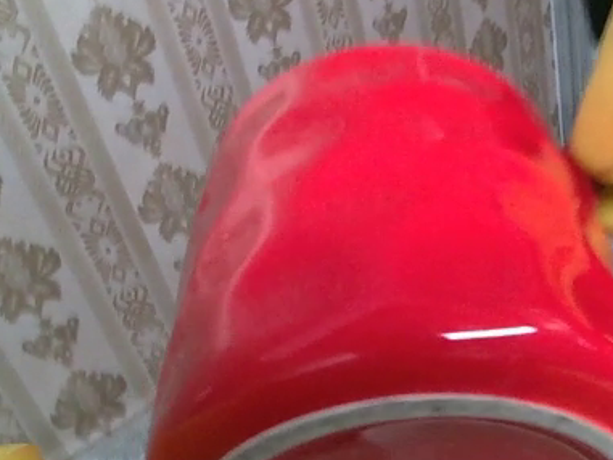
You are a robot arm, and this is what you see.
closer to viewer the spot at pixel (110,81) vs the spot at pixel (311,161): the spot at pixel (311,161)
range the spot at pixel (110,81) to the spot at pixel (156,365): 262mm
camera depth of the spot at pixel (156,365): 598mm
